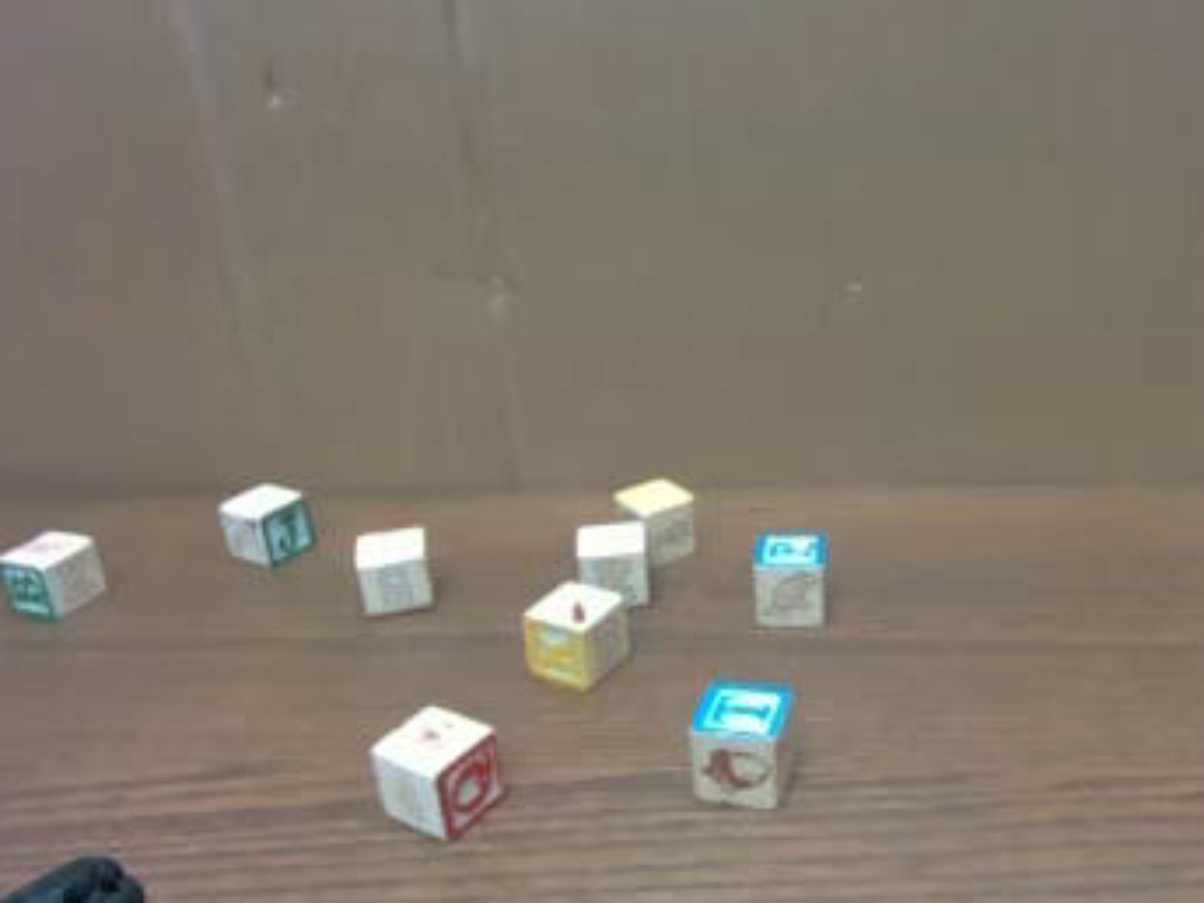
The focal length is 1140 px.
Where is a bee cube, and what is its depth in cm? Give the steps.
Position in the image: (736, 740)
Endpoints: (740, 684), (740, 803)
Span in the image = 803 - 684 = 119 px
Actual span ≈ 4.0 cm
Distance = focal length * actual span / span in the image = 1140 * 4.0 / 119 = 38.3 cm
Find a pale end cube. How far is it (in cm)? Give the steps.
Position in the image: (435, 757)
Endpoints: (386, 811), (491, 735)
Span in the image = sqrt((491 - 386)^2 + (811 - 735)^2) = 130 px
Actual span ≈ 4.5 cm
Distance = focal length * actual span / span in the image = 1140 * 4.5 / 130 = 39.5 cm
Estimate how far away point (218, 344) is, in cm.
63.6
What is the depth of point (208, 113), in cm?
58.1
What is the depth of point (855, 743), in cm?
42.0
